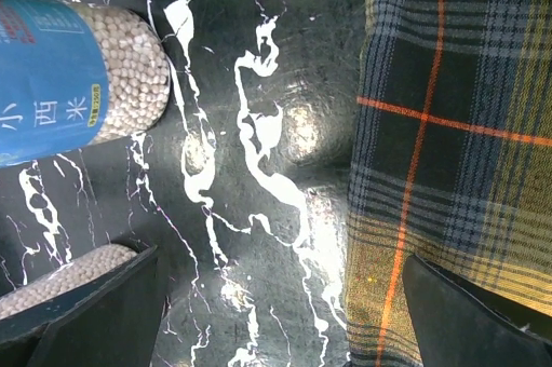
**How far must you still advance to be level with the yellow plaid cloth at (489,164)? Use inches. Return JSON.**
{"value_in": 0.5}

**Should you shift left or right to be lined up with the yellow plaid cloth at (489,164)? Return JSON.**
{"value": "right"}

